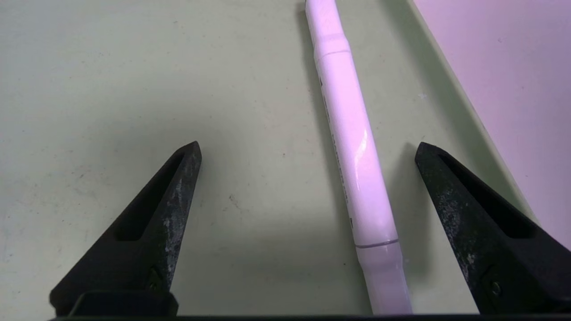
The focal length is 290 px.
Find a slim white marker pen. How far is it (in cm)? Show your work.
Pixel: (352, 151)
Edges: (337, 161), (376, 152)
Apparent span = √((376 - 337)² + (161 - 152)²) = 40 px
Physical span ≈ 1.5 cm
Depth = focal length · physical span / apparent span = 290 · 1.5 / 40 = 10.9 cm
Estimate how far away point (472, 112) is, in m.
0.12
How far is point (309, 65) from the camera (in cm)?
12.8
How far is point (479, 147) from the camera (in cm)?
12.0
